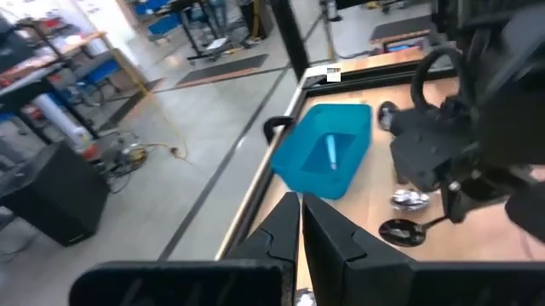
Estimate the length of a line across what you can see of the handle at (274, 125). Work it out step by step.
Real size: about 6.8 cm
Endpoints: (265, 134), (286, 115)
Size in the image = sqrt((286 - 265)^2 + (134 - 115)^2) = 28 px
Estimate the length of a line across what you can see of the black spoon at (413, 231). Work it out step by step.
Real size: about 3.0 cm
Endpoints: (413, 222), (414, 245)
Size in the image = sqrt((414 - 413)^2 + (245 - 222)^2) = 23 px
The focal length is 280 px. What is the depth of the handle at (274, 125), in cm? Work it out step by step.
Depth = focal length * real size / size in the image = 280 * 6.8 / 28 = 68.0 cm
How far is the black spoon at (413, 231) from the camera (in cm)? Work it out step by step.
Depth = focal length * real size / size in the image = 280 * 3.0 / 23 = 36.5 cm
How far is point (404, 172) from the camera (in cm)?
23.5
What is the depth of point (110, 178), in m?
2.617
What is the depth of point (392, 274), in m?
0.041
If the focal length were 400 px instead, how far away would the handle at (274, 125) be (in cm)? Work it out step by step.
Depth = focal length * real size / size in the image = 400 * 6.8 / 28 = 97.1 cm
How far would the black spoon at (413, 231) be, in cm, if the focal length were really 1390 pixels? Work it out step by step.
Depth = focal length * real size / size in the image = 1390 * 3.0 / 23 = 181.3 cm
